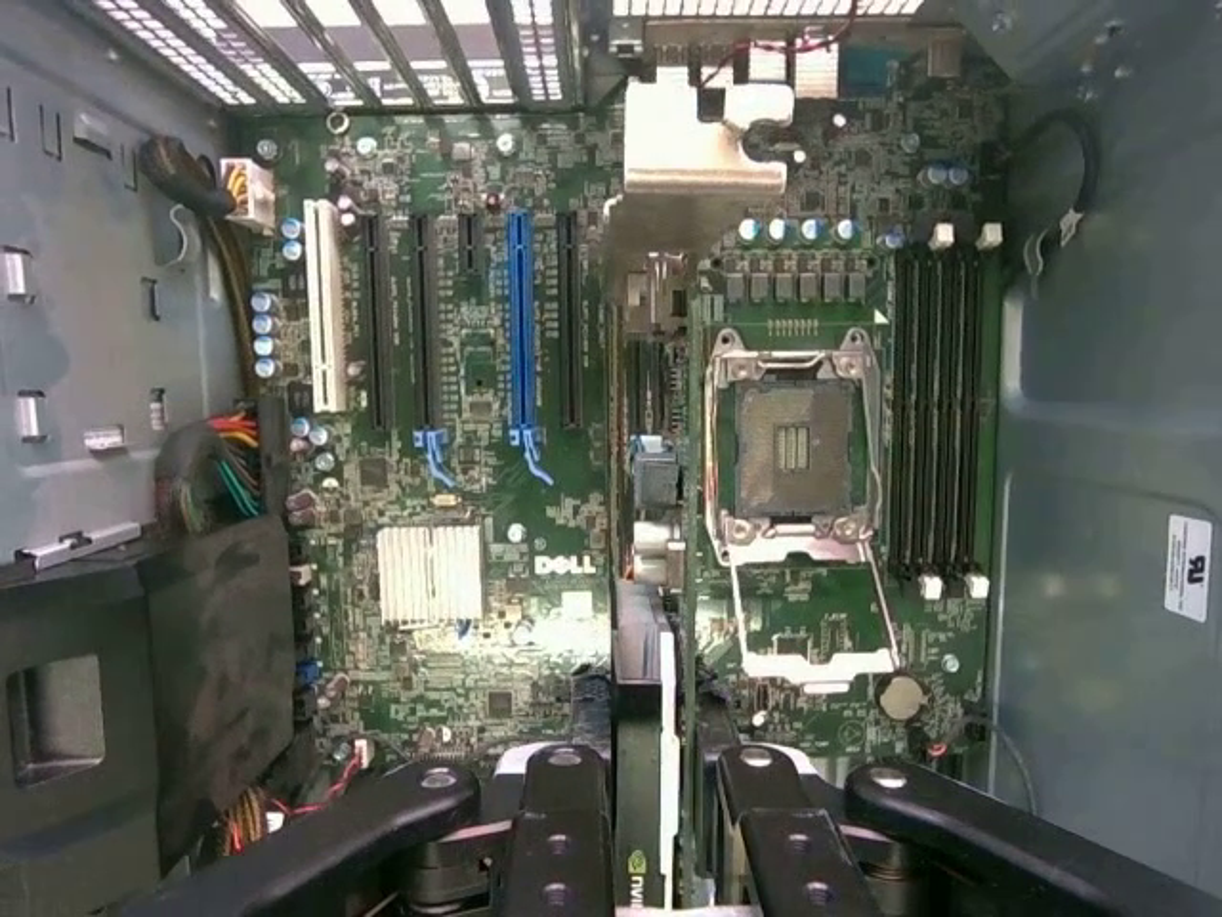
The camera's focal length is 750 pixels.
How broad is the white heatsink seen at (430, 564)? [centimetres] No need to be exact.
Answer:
Around 5 cm.
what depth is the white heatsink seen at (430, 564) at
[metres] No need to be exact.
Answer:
Around 0.33 m.
